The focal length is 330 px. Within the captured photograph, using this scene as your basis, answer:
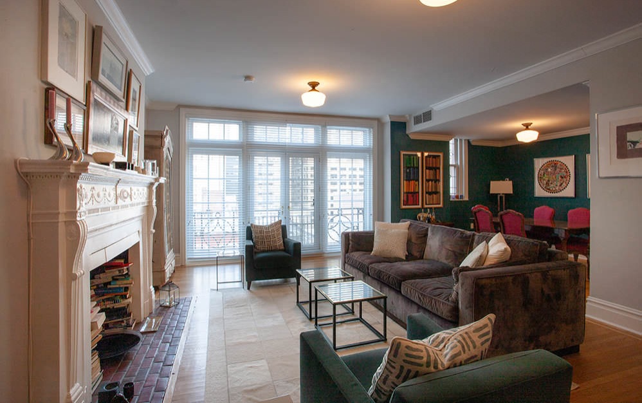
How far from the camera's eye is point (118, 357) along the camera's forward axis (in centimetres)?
247

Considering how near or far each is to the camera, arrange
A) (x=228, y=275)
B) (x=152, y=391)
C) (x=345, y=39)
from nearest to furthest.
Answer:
(x=152, y=391) → (x=345, y=39) → (x=228, y=275)

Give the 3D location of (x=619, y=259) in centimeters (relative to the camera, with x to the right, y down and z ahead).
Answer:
(280, 54, 312)

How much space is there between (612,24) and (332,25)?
2410mm

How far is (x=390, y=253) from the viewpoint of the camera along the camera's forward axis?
161 inches

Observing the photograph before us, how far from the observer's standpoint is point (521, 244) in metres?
2.78

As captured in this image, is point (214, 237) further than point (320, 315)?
Yes

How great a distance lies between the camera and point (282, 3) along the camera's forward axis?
2607 millimetres

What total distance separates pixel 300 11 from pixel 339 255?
15.2ft

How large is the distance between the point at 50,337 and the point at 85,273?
1.24ft

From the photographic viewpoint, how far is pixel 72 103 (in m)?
2.08

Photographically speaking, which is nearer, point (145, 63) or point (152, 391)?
point (152, 391)

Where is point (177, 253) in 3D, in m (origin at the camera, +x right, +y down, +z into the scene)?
(-2.41, 0.87, 5.61)

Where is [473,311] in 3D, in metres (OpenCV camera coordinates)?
(1.05, 0.76, 2.28)

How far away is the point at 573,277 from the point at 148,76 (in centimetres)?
497

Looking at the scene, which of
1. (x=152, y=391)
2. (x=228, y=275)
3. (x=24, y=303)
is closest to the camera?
(x=24, y=303)

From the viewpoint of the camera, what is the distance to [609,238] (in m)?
3.20

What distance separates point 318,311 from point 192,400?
1.64 meters

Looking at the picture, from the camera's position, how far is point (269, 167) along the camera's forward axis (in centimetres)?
605

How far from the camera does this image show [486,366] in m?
1.10

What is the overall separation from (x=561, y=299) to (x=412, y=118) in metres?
4.49

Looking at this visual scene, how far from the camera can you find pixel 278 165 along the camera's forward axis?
612 centimetres

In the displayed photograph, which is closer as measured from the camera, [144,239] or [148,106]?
[144,239]
